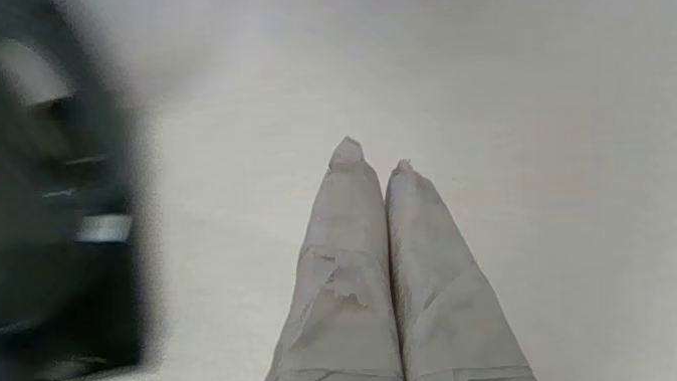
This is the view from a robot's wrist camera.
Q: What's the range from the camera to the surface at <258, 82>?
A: about 53.7 centimeters
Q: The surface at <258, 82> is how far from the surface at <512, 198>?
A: about 22.3 centimeters
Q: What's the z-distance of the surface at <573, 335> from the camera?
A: about 41.7 centimeters
